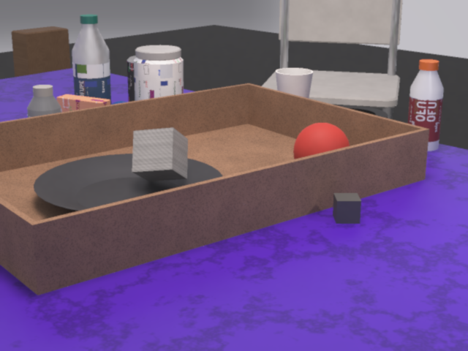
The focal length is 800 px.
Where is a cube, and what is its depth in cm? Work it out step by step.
Pixel: (160, 154)
Edges: (132, 154), (187, 154)
Apparent span = 187 − 132 = 55 px
Real span ≈ 7.7 cm
Depth = focal length × real span ÷ apparent span = 800 × 7.7 ÷ 55 = 112.0 cm
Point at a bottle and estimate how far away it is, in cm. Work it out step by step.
Pixel: (91, 61)
Edges: (88, 14), (92, 97)
Apparent span = √((92 − 88)² + (97 − 14)²) = 83 px
Real span ≈ 13.9 cm
Depth = focal length × real span ÷ apparent span = 800 × 13.9 ÷ 83 = 134.0 cm
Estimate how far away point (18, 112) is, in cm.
151.2
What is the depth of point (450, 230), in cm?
96.1
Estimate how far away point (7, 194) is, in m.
1.063
